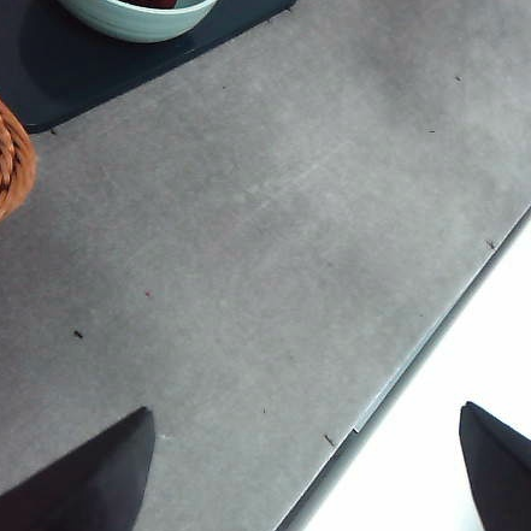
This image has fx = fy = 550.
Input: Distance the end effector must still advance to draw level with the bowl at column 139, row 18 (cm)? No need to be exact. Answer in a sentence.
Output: Along the tool axis, the bowl at column 139, row 18 sits beyond the tool tip by 24 cm.
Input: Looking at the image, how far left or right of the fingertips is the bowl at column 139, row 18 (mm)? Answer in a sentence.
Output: The off-center distance of the bowl at column 139, row 18 from the gripper centerline is 98 mm left.
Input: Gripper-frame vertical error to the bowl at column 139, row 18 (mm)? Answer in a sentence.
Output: For the arm to point straight at the bowl at column 139, row 18, its up/down shift in the tool frame is 106 mm up.
